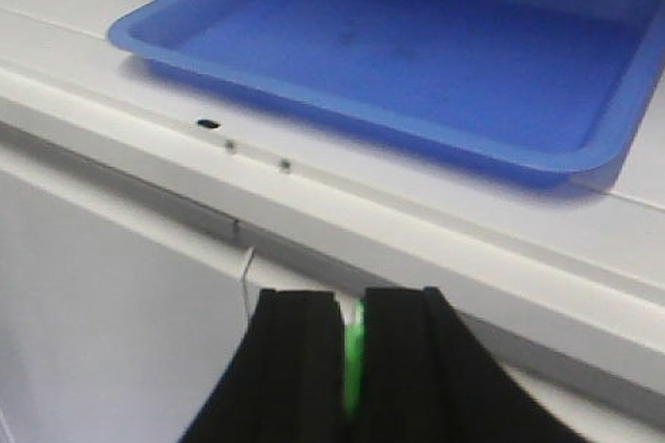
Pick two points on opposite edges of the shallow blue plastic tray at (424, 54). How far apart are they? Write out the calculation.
True size: about 33.2 cm
Endpoints: (138, 11), (653, 89)
Size in pixels = sqrt((653 - 138)^2 + (89 - 11)^2) = 521 px
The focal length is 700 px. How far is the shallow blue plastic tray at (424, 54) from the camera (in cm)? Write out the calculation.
Distance from the camera = focal length * true size / size in pixels = 700 * 33.2 / 521 = 44.6 cm
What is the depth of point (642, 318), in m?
0.29
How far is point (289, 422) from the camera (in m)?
0.08
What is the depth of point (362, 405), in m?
0.09
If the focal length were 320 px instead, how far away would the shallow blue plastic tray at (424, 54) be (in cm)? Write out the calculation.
Distance from the camera = focal length * true size / size in pixels = 320 * 33.2 / 521 = 20.4 cm
